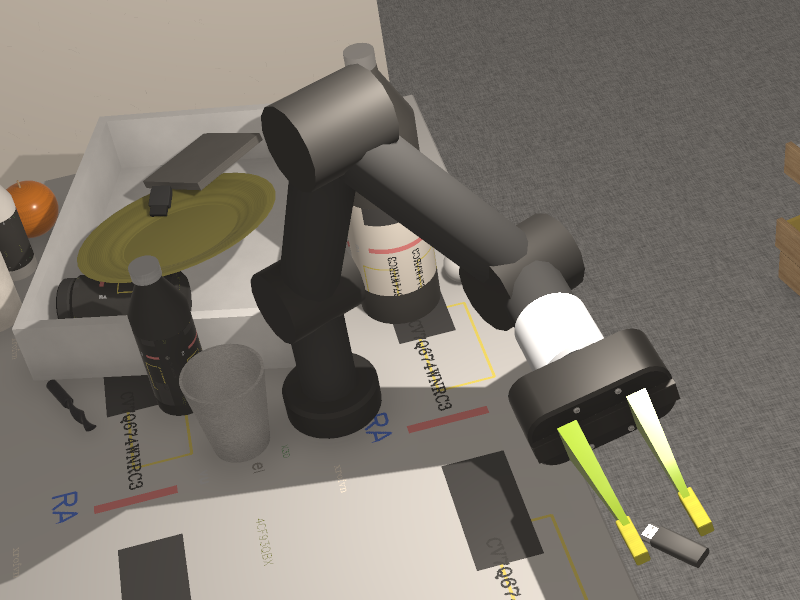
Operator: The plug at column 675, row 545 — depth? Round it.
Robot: ~3 feet
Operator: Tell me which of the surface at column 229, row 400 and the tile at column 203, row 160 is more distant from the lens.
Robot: the tile at column 203, row 160
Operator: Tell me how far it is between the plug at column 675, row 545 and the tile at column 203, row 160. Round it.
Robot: ~3 feet
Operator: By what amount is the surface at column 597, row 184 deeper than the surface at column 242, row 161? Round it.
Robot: ~4 feet
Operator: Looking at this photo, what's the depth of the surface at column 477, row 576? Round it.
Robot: ~4 feet
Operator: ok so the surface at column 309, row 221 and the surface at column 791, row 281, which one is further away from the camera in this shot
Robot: the surface at column 791, row 281
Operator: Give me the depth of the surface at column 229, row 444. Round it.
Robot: ~4 feet
